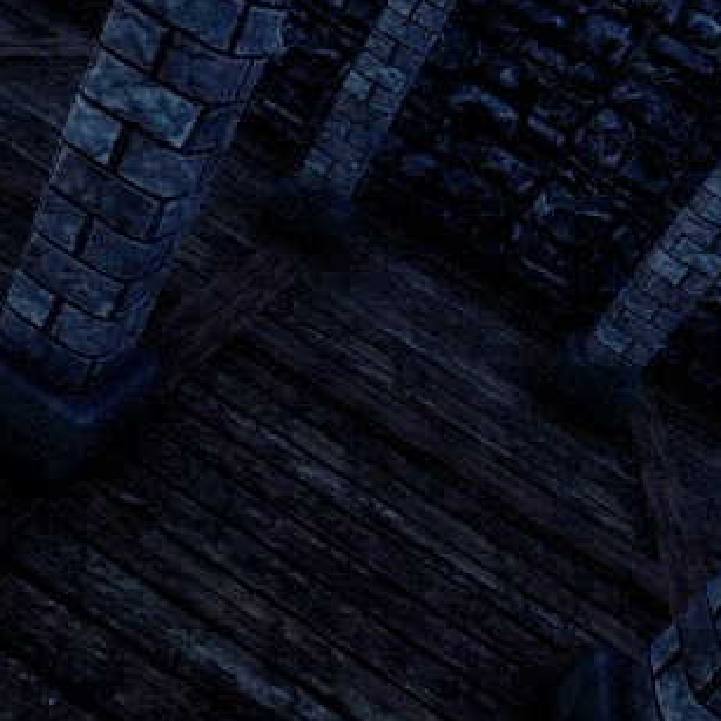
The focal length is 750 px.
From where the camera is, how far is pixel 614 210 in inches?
272

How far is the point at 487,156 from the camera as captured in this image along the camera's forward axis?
704cm

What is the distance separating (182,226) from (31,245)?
1.53ft

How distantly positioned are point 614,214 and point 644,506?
3.05m

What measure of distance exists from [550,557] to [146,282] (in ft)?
8.32

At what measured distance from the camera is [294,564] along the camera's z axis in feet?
9.77

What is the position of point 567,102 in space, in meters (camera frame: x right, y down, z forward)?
(1.89, -2.40, 6.81)

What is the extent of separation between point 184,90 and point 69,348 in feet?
3.05

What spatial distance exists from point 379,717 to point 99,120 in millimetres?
2095

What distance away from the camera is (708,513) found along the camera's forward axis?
17.5 ft

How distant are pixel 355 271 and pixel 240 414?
244cm

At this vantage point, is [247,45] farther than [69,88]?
No

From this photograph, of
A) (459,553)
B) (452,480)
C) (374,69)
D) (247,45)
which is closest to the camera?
(247,45)

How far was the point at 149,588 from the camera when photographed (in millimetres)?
2534

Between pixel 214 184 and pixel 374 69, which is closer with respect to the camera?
pixel 374 69

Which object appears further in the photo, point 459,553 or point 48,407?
point 459,553

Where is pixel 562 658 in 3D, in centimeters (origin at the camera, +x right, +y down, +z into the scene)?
(84, 124, 333)

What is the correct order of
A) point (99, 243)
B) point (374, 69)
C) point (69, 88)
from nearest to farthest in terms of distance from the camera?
point (99, 243) < point (374, 69) < point (69, 88)

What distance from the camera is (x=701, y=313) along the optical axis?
7063 mm

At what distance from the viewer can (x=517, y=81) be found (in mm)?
6762

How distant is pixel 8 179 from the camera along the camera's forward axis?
4.13 m

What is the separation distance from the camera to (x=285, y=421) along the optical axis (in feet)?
12.1

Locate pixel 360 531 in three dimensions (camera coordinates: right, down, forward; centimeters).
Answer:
(-1, 72, 331)
